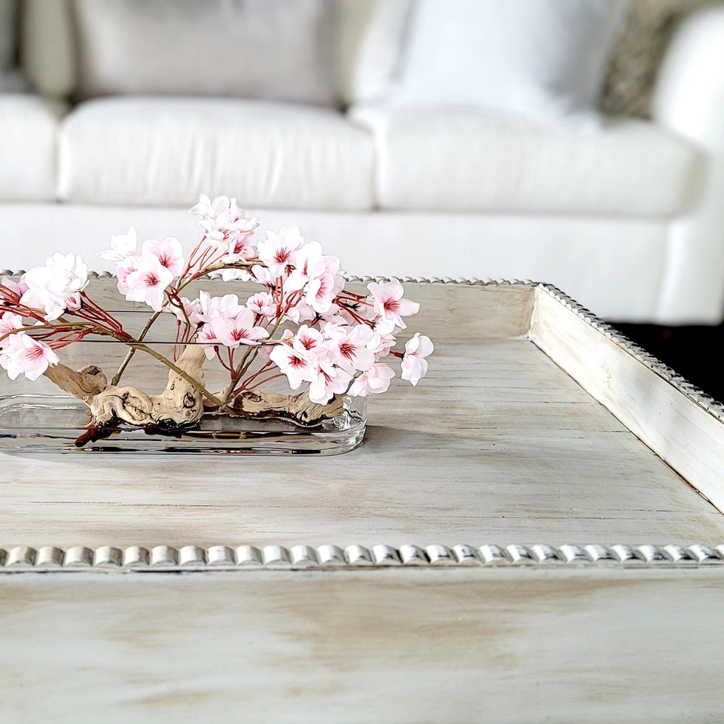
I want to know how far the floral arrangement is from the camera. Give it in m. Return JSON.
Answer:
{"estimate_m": 1.17}
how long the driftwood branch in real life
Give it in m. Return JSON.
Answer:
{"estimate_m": 0.26}
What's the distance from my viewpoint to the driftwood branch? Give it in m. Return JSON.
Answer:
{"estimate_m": 1.26}
